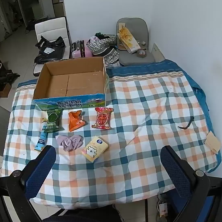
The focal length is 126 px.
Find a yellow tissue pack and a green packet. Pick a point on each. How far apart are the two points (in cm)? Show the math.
Yellow tissue pack: at (95, 148), depth ≈ 48.6 cm
Green packet: at (53, 121), depth ≈ 52.0 cm
Gap across the image ≈ 21.8 cm
Depth gap = 52.0 - 48.6 = 3.4 cm
Total distance = √(gap across the image² + depth gap²) = √(21.8² + 3.4²) = 22.1 cm
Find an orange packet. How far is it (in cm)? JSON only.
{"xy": [76, 123], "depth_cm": 52.7}
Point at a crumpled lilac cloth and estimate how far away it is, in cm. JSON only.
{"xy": [69, 142], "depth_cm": 47.8}
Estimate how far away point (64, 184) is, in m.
0.406
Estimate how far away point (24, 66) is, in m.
1.801
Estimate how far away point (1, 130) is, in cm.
75.7
